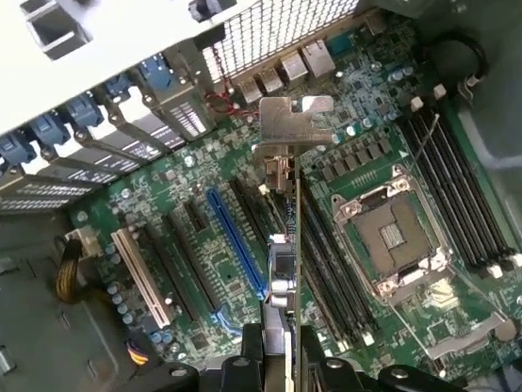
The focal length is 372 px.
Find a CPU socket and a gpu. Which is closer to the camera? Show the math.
CPU socket: at (394, 232), depth ≈ 30.2 cm
Gpu: at (283, 275), depth ≈ 14.6 cm
Comparison: 14.6 < 30.2
Closer: gpu
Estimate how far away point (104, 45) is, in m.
0.150
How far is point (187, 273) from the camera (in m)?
0.306
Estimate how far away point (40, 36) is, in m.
0.279
